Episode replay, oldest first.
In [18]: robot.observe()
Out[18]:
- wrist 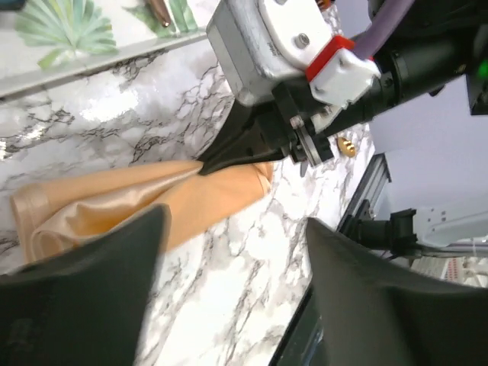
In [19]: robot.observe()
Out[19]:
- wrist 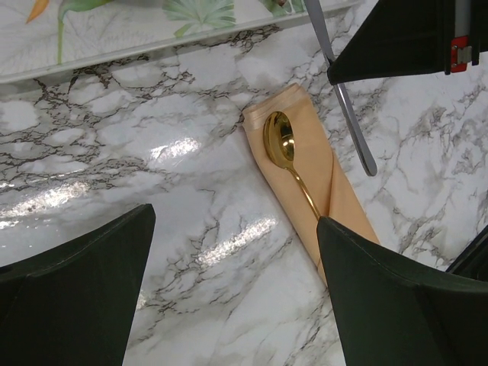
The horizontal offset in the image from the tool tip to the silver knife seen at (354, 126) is 102 mm to the right.
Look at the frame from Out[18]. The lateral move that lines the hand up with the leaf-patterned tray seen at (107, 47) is 106 mm to the left.
